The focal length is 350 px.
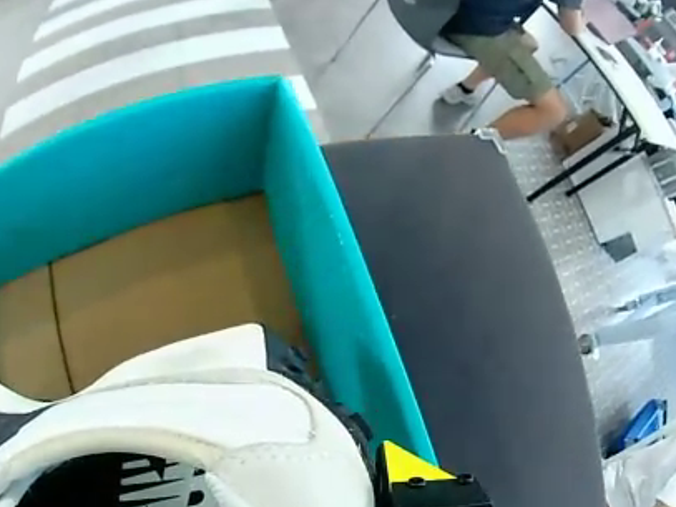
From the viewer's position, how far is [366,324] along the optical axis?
15.7 centimetres

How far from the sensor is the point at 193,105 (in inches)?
7.03

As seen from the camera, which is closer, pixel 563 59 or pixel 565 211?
pixel 565 211

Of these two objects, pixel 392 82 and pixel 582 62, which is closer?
pixel 392 82

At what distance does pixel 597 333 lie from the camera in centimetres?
119.2

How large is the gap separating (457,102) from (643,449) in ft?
5.379

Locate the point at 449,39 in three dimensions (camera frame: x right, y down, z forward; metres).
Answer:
(0.362, -0.767, 1.014)

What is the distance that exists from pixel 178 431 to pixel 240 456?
0.016m

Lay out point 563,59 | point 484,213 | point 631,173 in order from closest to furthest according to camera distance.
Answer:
point 484,213 < point 631,173 < point 563,59

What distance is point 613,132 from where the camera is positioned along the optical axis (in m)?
1.434

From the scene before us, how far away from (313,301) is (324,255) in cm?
5.7

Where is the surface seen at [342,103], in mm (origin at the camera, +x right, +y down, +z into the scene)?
(14, -652, 1423)

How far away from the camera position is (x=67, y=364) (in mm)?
215

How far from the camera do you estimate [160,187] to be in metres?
0.235

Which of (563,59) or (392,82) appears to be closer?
(392,82)

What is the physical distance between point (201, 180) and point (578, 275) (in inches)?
69.43

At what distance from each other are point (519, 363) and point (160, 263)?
0.362m

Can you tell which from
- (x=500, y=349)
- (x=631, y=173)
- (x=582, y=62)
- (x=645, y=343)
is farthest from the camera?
(x=582, y=62)

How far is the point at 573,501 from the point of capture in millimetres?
282

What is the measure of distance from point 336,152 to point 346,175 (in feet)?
0.098

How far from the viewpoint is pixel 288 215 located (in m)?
0.240

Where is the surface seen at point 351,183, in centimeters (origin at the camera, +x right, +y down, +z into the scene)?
(1.3, -6.9, 34.3)

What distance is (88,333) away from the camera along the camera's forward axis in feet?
0.751
